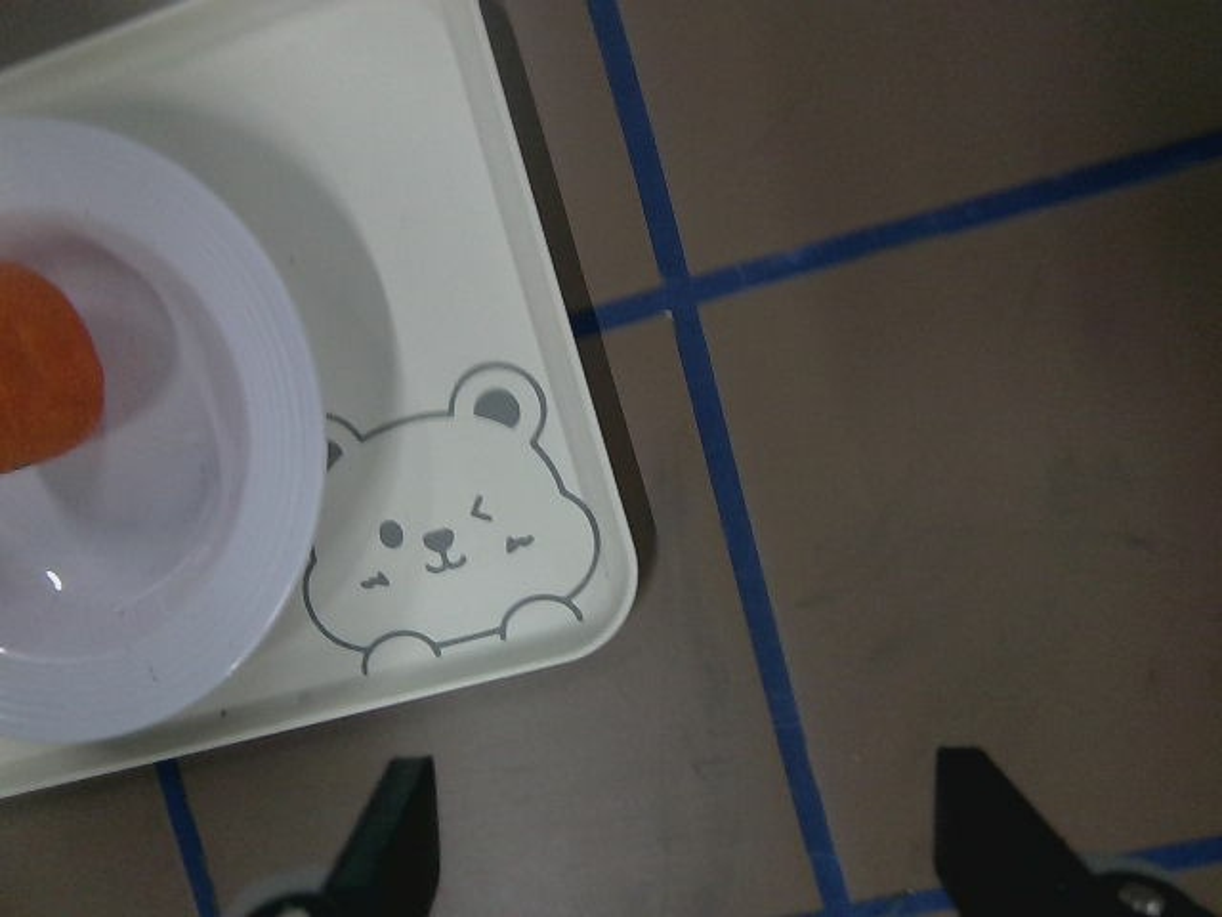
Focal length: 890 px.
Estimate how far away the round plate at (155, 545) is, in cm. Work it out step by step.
Real size ≈ 20.8 cm
Edge pixels: (162, 157), (162, 719)
Size in pixels = 719 - 157 = 562 px
Depth = focal length * real size / size in pixels = 890 * 20.8 / 562 = 32.9 cm
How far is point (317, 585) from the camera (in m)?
0.335
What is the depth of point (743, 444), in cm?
31.3
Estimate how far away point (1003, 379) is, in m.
0.299
